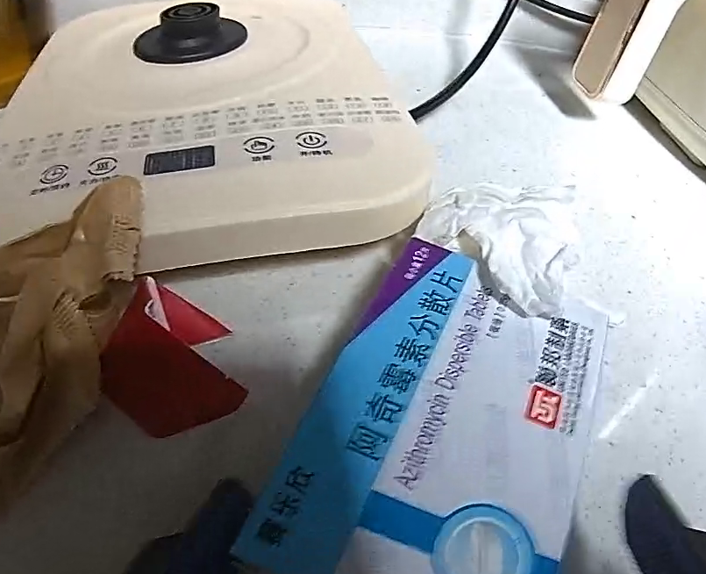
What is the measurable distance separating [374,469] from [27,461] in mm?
86

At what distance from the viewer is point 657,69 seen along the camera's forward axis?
0.277 m

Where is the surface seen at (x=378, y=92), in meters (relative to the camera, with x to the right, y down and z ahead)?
(0.009, -0.080, 0.212)

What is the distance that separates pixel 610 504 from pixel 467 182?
143 mm

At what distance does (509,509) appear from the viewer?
103 mm

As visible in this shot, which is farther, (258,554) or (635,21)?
(635,21)

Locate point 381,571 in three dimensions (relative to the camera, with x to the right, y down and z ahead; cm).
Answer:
(0.4, 5.4, 9.3)

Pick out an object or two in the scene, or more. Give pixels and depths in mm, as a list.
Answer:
- crumpled white tissue (516, 235): 152 mm
- brown crumpled bag (16, 358): 110 mm
- red wrapper (169, 358): 144 mm

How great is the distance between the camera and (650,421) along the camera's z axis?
14.7 centimetres

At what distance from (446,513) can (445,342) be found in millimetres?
44

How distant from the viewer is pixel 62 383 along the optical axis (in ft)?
0.382

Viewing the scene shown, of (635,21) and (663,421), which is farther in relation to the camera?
(635,21)

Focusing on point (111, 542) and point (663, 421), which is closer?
point (111, 542)

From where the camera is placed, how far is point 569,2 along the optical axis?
13.19 inches

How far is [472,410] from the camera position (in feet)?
0.392

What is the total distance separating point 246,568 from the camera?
95 millimetres

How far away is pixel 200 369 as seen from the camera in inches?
5.68

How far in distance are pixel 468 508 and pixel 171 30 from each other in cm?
23.7
